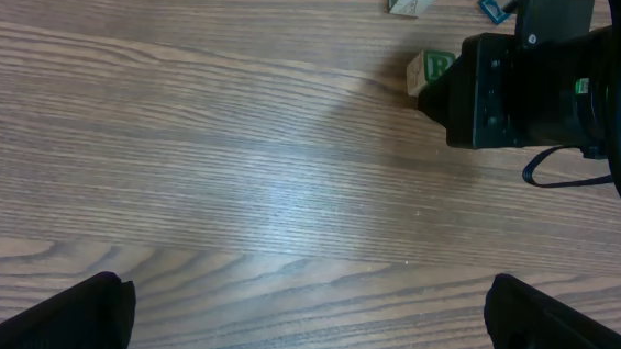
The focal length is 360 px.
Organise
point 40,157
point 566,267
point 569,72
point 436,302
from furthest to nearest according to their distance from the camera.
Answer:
point 566,267
point 436,302
point 40,157
point 569,72

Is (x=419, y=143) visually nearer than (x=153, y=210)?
No

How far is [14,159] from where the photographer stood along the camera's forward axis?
24.7 cm

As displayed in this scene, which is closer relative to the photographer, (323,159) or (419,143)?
(323,159)

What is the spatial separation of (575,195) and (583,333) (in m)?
0.342

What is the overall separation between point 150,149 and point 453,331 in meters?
0.283

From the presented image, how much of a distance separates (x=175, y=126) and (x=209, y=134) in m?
0.027

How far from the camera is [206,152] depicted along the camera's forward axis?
27.7 centimetres

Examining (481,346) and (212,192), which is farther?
(481,346)

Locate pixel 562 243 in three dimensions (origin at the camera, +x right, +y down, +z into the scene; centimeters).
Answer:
(22.8, 6.2, 33.0)

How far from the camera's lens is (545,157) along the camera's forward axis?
333mm

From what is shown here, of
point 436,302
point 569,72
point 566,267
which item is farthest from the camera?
point 566,267

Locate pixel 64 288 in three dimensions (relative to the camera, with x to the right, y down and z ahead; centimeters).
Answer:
(-17.2, 8.0, 24.2)

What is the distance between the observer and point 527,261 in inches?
12.61

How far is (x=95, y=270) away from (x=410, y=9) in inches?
13.27

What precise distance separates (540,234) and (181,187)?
313mm

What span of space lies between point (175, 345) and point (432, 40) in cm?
33.8

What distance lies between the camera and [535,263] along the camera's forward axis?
32.2 cm

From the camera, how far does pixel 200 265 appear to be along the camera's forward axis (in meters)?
0.263

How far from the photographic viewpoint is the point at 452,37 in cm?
34.3

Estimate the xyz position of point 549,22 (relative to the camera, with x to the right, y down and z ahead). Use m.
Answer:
(0.138, -0.089, 0.209)

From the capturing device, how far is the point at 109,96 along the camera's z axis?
0.879ft

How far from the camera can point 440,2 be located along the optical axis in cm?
34.7
